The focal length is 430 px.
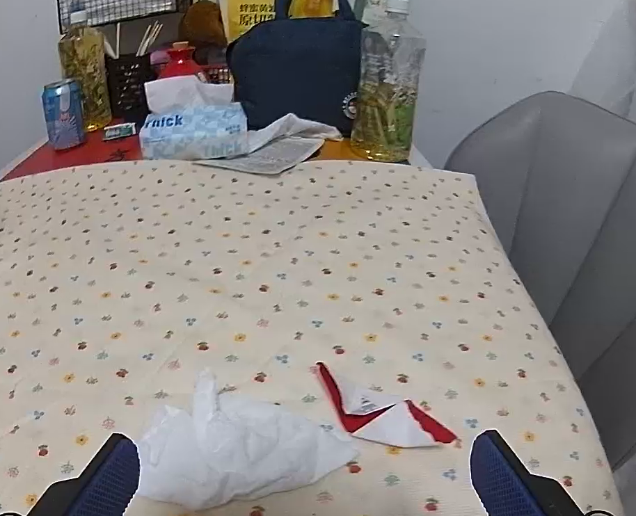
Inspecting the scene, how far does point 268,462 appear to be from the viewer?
19.4 cm

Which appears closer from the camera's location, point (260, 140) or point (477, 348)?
point (477, 348)

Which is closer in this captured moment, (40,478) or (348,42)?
(40,478)

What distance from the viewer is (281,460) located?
19.8cm

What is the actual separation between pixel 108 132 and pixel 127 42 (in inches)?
8.56

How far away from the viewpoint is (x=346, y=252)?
37.8 centimetres

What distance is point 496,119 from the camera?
1.982 feet

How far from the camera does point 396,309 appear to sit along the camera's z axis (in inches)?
12.49

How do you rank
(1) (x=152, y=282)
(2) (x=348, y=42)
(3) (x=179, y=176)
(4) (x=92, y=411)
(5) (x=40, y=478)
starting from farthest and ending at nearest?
(2) (x=348, y=42) → (3) (x=179, y=176) → (1) (x=152, y=282) → (4) (x=92, y=411) → (5) (x=40, y=478)

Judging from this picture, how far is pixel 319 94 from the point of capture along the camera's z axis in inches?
23.96

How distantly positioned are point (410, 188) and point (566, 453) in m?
0.35

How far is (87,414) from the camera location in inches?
8.46

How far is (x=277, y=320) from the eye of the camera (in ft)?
0.97

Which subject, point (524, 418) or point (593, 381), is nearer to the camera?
point (524, 418)

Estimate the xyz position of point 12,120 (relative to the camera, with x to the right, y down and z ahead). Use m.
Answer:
(-0.777, -0.390, 0.864)

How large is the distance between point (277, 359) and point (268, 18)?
66.0cm

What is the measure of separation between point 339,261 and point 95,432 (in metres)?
0.24

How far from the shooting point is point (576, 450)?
0.22m

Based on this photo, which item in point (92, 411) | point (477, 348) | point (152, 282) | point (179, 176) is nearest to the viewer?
point (92, 411)

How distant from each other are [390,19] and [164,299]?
0.45 meters

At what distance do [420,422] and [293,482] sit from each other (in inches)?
3.07

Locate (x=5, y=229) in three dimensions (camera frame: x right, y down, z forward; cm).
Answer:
(-34.9, -4.5, 38.9)

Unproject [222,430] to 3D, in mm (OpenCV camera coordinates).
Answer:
(-48, 86, 200)
